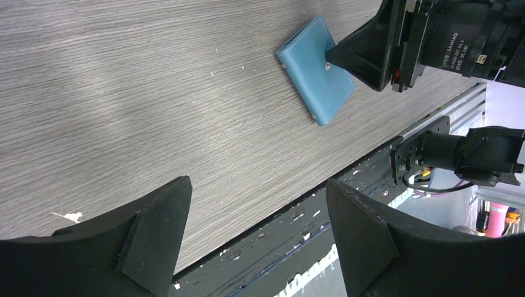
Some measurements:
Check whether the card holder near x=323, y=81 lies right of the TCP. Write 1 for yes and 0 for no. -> 1
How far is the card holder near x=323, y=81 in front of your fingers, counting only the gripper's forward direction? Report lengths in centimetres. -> 17.9 cm
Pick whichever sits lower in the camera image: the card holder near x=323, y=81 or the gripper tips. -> the gripper tips
